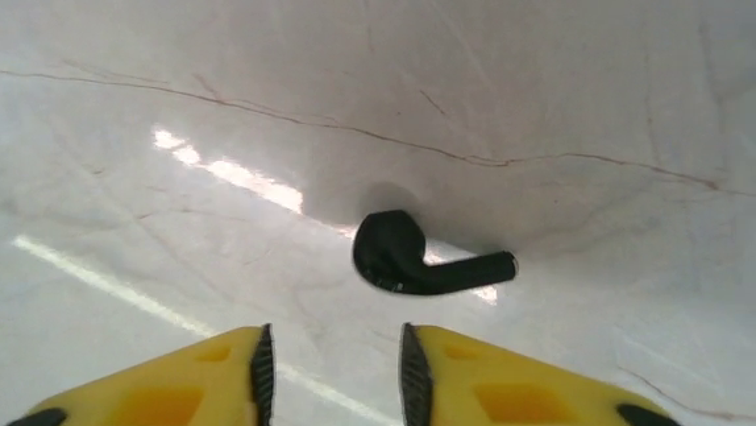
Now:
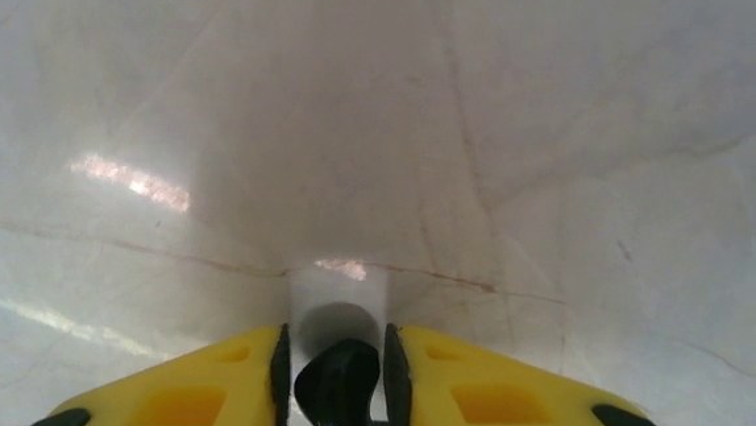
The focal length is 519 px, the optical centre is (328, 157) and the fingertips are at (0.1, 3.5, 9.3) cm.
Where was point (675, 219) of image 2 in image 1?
out of view
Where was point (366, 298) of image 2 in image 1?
[583, 192]
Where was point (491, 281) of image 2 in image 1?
[716, 178]
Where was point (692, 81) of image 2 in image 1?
out of view
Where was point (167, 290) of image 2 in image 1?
[398, 178]
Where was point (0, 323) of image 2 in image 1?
[250, 205]
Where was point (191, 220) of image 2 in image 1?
[428, 111]
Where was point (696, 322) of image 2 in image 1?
out of view
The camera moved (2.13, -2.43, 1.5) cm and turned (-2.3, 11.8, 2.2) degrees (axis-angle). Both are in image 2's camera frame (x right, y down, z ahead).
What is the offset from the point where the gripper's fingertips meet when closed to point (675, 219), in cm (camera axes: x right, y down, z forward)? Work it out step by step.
Match in image 1: out of view, so can't triangulate
Estimated depth ≈ 8.4 cm
Right of the camera = (x - centre x) · depth / focal length = (675 - 328) · 8.4 / 519 = 5.6 cm
Down from the camera = (y - centre y) · depth / focal length = (219 - 157) · 8.4 / 519 = 1.0 cm
Offset = (right, down, depth) - fingertips = (5.6, 1.0, 8.4) - (0.1, 3.5, 9.3) = (5.5, -2.5, -0.9) cm
Between the fingers? no
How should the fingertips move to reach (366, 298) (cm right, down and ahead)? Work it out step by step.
Match in image 1: (583, 192)
Lens distortion: small
Without the rotation = (583, 192) rotated by (2.3, -11.8, -2.2) degrees = (461, 162)
Shift in y = 162 - 298 = -136 px
Pixels from centre = 162 - 157 = 5 px
Depth = (focal length · move down - pixels from centre · move ahead) / shift = (519 · (-2.43) - 5 · 1.5) / (-136) = (-1261.17 - 7.5) / (-136) = -1268.67 / (-136) = 9.3 cm
Right of the camera = (x - centre x) · depth / focal length = (366 - 328) · 9.3 / 519 = 0.7 cm
Down from the camera = (y - centre y) · depth / focal length = (298 - 157) · 9.3 / 519 = 2.5 cm
Offset = (right, down, depth) - fingertips = (0.7, 2.5, 9.3) - (0.1, 3.5, 9.3) = (0.6, -1.0, 0.0) cm
Between the fingers? yes
